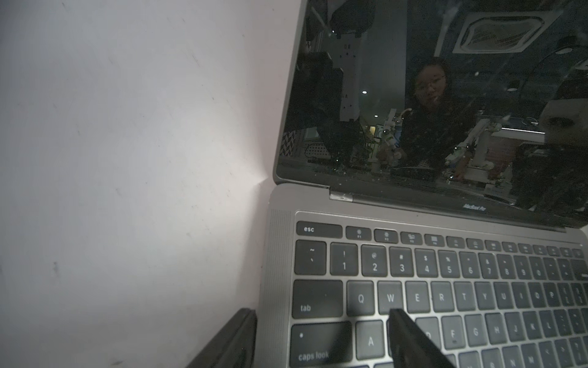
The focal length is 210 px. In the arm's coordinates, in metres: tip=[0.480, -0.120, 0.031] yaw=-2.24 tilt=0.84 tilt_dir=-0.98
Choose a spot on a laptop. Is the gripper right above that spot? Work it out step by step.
Laptop: at (427, 213)
Where the gripper would land: (301, 305)
Offset right in the image: about 0.089 m
Offset up in the image: about 0.047 m
Image right, in the arm's axes = (cos(yaw), sin(yaw)) = (cos(-2.24), sin(-2.24)) = (-0.620, -0.784)
Image up, in the arm's axes = (-sin(yaw), cos(yaw)) = (0.784, -0.620)
Move = offset right * image right + offset up * image up = 0.089 * (-0.620, -0.784) + 0.047 * (0.784, -0.620) = (-0.018, -0.099) m
Goal = tip + move = (0.480, -0.120) + (-0.018, -0.099) = (0.462, -0.219) m
Distance to move = sqrt((-0.018)^2 + (-0.099)^2) = 0.101 m
Lined up (within 0.02 m)? 0.101 >= 0.02, so no
